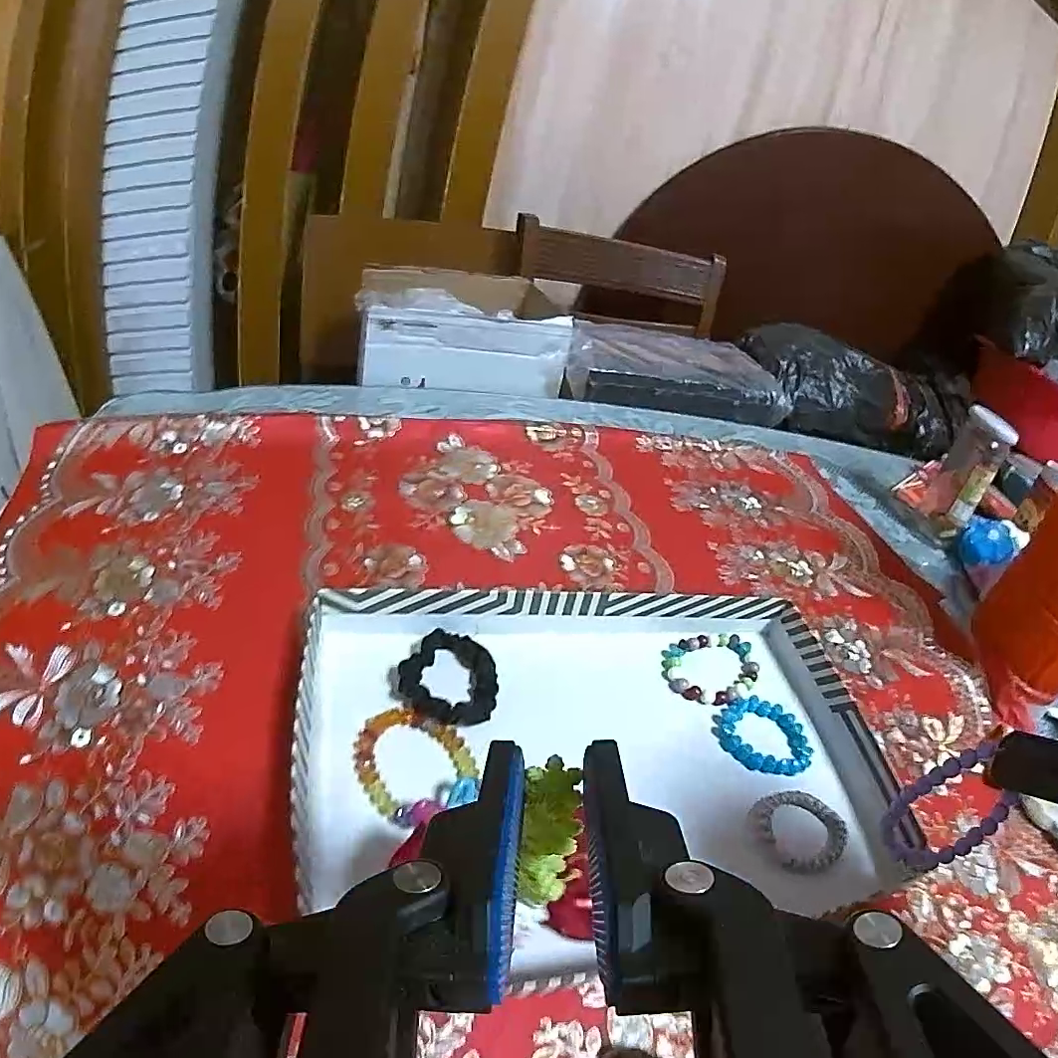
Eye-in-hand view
Could you estimate how far the tall orange bottle is from the camera?
A) 69.5 centimeters
B) 40.7 centimeters
Answer: B)
Please report the distance between the lens and the white tray.
A) 38.9 centimeters
B) 162.2 centimeters
C) 79.4 centimeters
Answer: A)
Would you mind estimating how wide the black scrunchie is?
A) 5.8 centimeters
B) 8.3 centimeters
C) 12.1 centimeters
Answer: A)
Estimate how far from the lens the black scrunchie is.
A) 35.4 centimeters
B) 263.2 centimeters
C) 69.1 centimeters
D) 134.8 centimeters
Answer: A)
